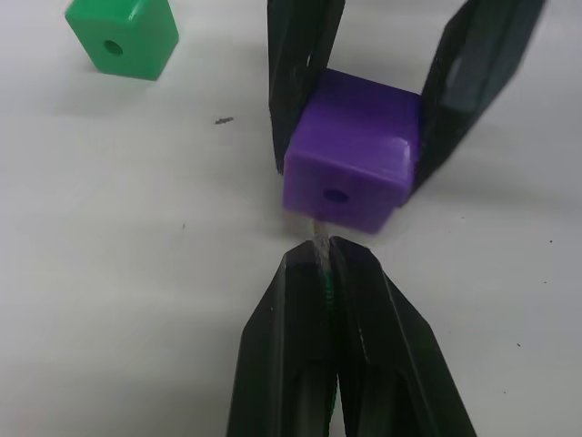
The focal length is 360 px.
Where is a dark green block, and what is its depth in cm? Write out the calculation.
Pixel: (123, 35)
Edge pixels: (79, 40), (178, 40)
Size in the image = 178 - 79 = 99 px
Physical size ≈ 4.0 cm
Depth = focal length × physical size / size in the image = 360 × 4.0 / 99 = 14.5 cm
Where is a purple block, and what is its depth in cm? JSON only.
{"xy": [350, 164], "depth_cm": 7.6}
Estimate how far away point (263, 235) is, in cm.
11.6
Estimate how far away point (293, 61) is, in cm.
7.5
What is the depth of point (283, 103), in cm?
7.9
